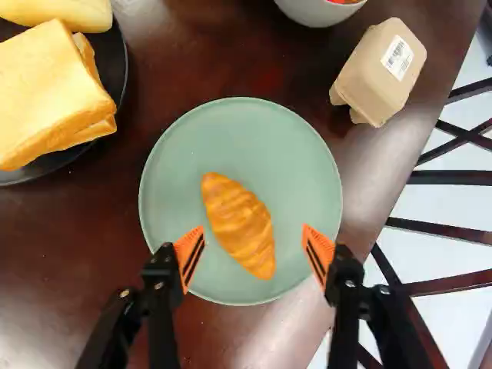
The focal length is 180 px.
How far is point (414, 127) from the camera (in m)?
0.322
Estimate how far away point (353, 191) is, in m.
0.284
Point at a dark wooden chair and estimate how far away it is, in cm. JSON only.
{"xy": [453, 177], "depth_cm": 46.1}
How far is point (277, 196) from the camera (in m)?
0.246
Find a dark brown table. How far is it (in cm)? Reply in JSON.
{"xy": [70, 231], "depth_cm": 19.3}
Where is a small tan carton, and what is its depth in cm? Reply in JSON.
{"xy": [381, 73], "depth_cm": 22.6}
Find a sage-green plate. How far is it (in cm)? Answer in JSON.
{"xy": [174, 165], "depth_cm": 21.1}
